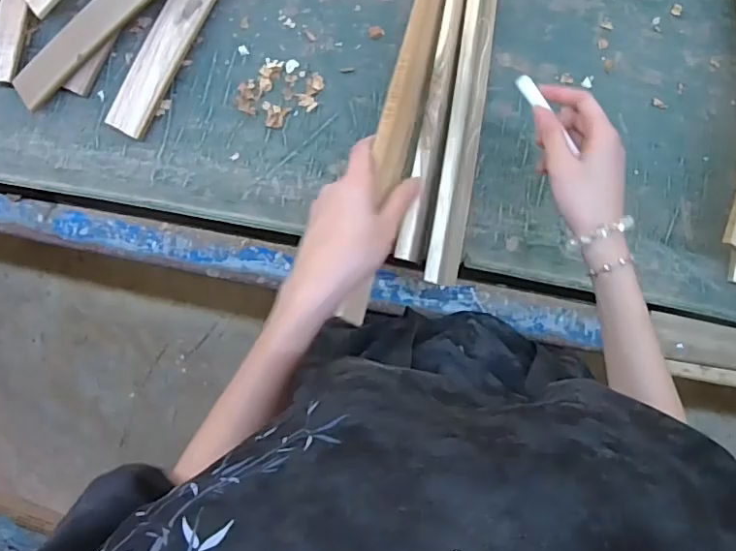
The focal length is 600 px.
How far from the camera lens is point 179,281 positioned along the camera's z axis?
4.388 ft

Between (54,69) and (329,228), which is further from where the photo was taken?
(54,69)

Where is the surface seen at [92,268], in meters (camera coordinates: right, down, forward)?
(-0.673, -0.016, 1.354)

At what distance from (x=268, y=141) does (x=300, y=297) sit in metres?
0.223

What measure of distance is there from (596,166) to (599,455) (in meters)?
0.221

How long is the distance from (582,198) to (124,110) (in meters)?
0.418

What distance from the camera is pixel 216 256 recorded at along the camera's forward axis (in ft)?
1.878

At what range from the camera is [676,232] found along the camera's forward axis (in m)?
0.517

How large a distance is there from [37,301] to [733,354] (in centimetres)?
151.5

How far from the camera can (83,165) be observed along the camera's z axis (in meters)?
0.528

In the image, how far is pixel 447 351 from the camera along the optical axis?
0.422m

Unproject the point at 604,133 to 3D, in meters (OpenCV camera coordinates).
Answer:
(0.163, -0.096, 0.378)

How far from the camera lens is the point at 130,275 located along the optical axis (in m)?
1.341

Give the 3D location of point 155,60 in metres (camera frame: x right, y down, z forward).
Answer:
(-0.200, -0.208, 0.520)

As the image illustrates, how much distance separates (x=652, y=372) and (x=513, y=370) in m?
0.108

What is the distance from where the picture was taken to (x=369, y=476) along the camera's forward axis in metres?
0.198

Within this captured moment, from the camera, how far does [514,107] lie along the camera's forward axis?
0.526 meters

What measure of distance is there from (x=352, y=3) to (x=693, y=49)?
0.347 m

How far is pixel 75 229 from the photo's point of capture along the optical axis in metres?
0.581
